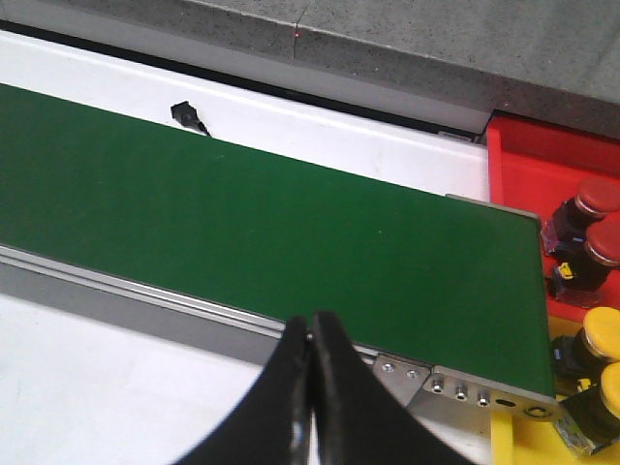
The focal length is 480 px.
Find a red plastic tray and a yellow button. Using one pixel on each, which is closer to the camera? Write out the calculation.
Red plastic tray: at (539, 160), depth ≈ 53.3 cm
Yellow button: at (602, 322), depth ≈ 31.7 cm
Compare the depths: 31.7 < 53.3
Answer: yellow button
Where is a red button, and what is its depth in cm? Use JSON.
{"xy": [597, 193], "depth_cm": 39.7}
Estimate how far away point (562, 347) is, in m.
0.34
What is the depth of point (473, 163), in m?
0.52
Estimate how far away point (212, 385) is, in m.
0.34
